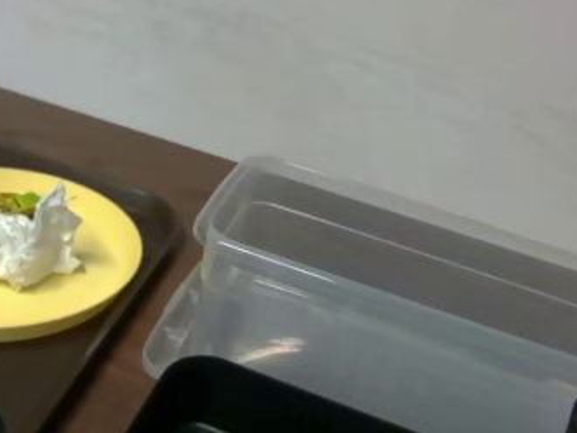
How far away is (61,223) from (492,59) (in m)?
0.405

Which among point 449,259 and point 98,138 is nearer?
point 449,259

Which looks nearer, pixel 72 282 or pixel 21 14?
pixel 72 282

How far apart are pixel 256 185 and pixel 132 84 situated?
0.300 metres

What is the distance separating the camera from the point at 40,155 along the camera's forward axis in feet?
1.689

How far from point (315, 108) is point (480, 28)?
0.552 ft

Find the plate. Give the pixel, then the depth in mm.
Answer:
[99, 265], 381 mm

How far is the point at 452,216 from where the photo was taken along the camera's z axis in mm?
389

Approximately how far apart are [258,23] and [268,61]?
0.037 metres

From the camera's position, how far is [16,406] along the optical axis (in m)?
0.273

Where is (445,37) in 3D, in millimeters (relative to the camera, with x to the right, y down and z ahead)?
(144, -164, 529)

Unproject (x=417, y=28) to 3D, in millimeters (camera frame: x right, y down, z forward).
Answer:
(119, -172, 531)

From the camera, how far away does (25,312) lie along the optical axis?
1.072 feet

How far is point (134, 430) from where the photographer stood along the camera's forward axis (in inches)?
9.43

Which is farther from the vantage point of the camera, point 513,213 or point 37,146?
point 513,213

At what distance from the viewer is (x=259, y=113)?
0.591 m

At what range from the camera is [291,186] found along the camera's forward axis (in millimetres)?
377

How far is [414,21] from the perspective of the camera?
0.529m
